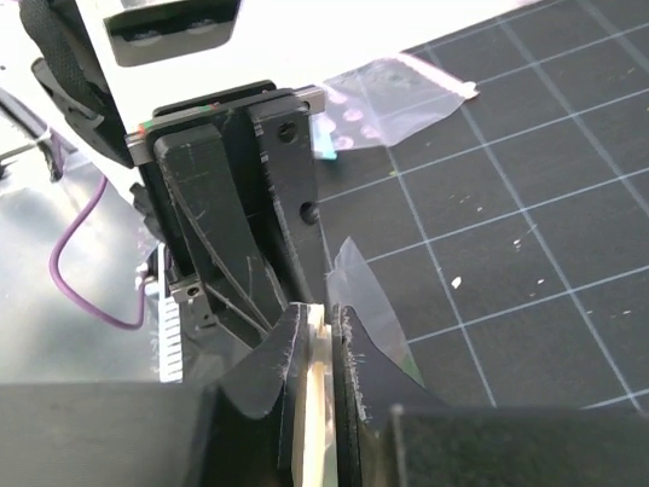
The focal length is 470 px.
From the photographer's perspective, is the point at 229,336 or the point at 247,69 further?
the point at 229,336

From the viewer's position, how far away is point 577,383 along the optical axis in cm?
40.0

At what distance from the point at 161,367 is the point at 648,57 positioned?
0.675 m

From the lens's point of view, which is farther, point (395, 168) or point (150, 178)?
point (395, 168)

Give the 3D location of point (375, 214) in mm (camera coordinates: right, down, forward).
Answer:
(59, -33, 551)

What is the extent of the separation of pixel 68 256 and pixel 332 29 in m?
0.494

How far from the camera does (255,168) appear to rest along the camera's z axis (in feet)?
0.596

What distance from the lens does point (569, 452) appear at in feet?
0.109

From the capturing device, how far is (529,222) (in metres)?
0.493

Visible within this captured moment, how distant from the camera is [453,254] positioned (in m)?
0.498

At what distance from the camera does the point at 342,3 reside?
0.674m

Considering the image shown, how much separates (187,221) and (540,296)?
1.228 feet

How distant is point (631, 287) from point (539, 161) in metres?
0.172

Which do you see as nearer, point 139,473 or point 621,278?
point 139,473

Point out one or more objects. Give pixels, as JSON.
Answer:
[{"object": "zipper", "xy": [319, 453]}]

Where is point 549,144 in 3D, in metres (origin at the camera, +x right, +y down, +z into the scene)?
(0.257, -0.113, 0.540)

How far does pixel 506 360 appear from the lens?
16.77 inches

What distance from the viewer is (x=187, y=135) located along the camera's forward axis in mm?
166
